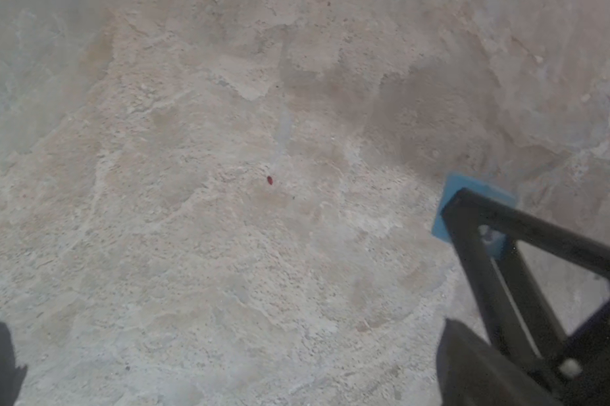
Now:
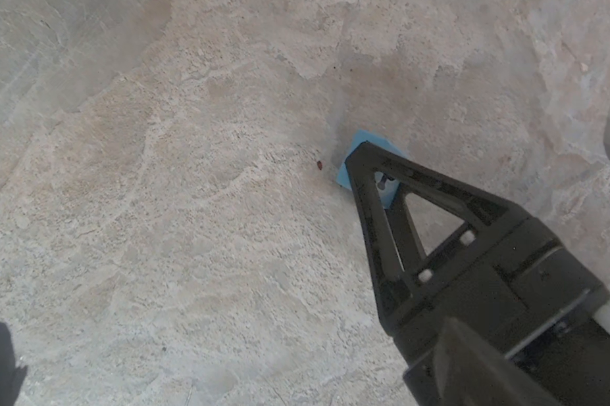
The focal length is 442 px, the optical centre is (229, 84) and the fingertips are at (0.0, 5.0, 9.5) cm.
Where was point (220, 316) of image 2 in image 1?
[181, 333]
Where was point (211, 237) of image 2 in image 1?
[167, 258]
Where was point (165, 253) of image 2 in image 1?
[122, 277]
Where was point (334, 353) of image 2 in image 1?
[300, 361]
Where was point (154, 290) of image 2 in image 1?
[114, 312]
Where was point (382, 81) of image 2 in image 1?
[327, 95]
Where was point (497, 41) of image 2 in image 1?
[442, 43]
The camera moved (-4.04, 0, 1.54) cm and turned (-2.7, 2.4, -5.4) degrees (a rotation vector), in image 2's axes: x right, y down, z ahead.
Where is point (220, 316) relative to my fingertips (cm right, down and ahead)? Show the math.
In image 1: (181, 333)
Lens distortion: small
Without the rotation = (181, 333) rotated by (2.7, -2.4, 5.4) degrees = (142, 301)
Disparity in x = 142 − 220 = -78 px
Pixels from centre = 142 − 229 = -87 px
Depth = (focal length × move right − pixels from centre × move ahead) / disparity = (442 × (-4.04) − (-87) × 1.54) / (-78) = (-1785.68 − (-133.98)) / (-78) = -1651.7 / (-78) = 21.2 cm
Right of the camera ≈ -0.4 cm
Down from the camera ≈ 10.5 cm
From the fingertips = (right, down, depth) − fingertips = (-0.4, 10.5, 21.2) − (0.0, 5.0, 9.5) = (-0.4, 5.5, 11.7) cm
Between the fingers? no
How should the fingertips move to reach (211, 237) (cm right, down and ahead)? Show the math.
In image 1: (167, 258)
Lens distortion: small
Without the rotation = (167, 258) rotated by (2.7, -2.4, 5.4) degrees = (134, 228)
Disparity in x = 134 − 211 = -77 px
Pixels from centre = 134 − 229 = -95 px
Depth = (focal length × move right − pixels from centre × move ahead) / disparity = (442 × (-4.04) − (-95) × 1.54) / (-77) = (-1785.68 − (-146.3)) / (-77) = -1639.38 / (-77) = 21.3 cm
Right of the camera ≈ -0.8 cm
Down from the camera ≈ 6.9 cm
From the fingertips = (right, down, depth) − fingertips = (-0.8, 6.9, 21.3) − (0.0, 5.0, 9.5) = (-0.8, 1.9, 11.8) cm
Between the fingers? no
